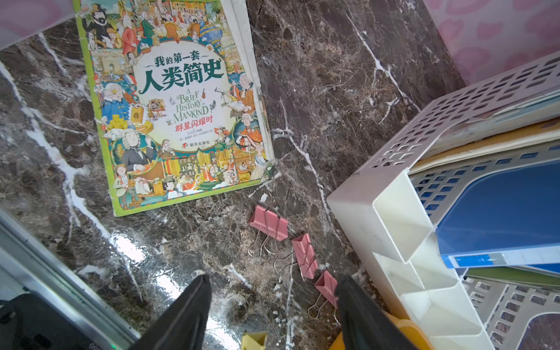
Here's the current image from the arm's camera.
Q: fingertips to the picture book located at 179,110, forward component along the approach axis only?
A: ~0.180 m
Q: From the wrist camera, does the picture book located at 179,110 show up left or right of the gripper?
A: left
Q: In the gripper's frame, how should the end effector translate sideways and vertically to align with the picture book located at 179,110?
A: left 0.112 m / up 0.046 m
